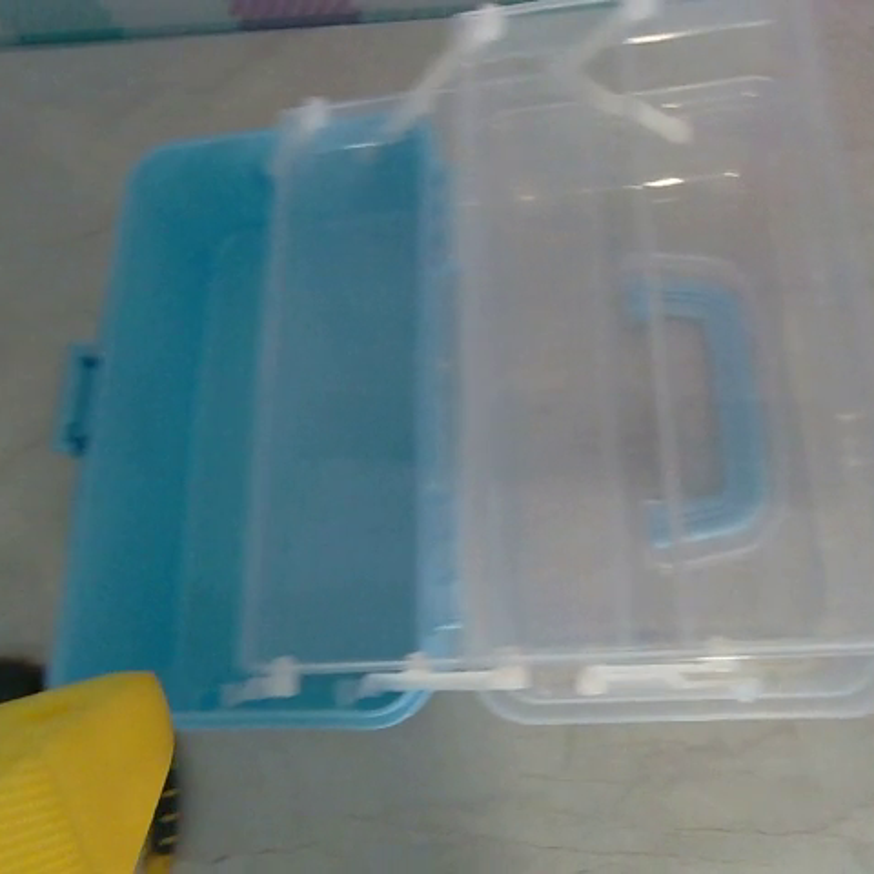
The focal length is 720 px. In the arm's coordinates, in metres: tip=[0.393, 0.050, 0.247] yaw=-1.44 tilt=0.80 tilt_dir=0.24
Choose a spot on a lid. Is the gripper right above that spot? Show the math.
Lid: pixel (665, 365)
Spot straight below the gripper: (585, 694)
Gap right in the picture ~ 0.046 m
Gap up in the picture ~ 0.150 m
Picture right, in the arm's axes = (cos(yaw), sin(yaw)) = (cos(-1.44), sin(-1.44)) = (0.130, -0.991)
Picture up, in the arm's axes = (-sin(yaw), cos(yaw)) = (0.991, 0.130)
Move = gap right * picture right + gap up * picture up = 0.046 * (0.130, -0.991) + 0.150 * (0.991, 0.130) = (0.155, -0.026) m
Goal = tip + move = (0.393, 0.050) + (0.155, -0.026) = (0.548, 0.024) m
Length of the move = sqrt(0.155**2 + (-0.026)**2) = 0.157 m
Lined up (within 0.02 m)? 0.157 >= 0.02, so no
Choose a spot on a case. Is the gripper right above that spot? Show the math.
Case: pixel (210, 456)
Spot straight below the gripper: (585, 694)
Gap right in the picture ~ -0.185 m
Gap up in the picture ~ 0.117 m
Picture right, in the arm's axes = (cos(yaw), sin(yaw)) = (cos(-1.44), sin(-1.44)) = (0.130, -0.991)
Picture up, in the arm's axes = (-sin(yaw), cos(yaw)) = (0.991, 0.130)
Move = gap right * picture right + gap up * picture up = -0.185 * (0.130, -0.991) + 0.117 * (0.991, 0.130) = (0.092, 0.199) m
Goal = tip + move = (0.393, 0.050) + (0.092, 0.199) = (0.485, 0.249) m
Length of the move = sqrt(0.092**2 + 0.199**2) = 0.219 m
Lined up (within 0.02 m)? 0.219 >= 0.02, so no
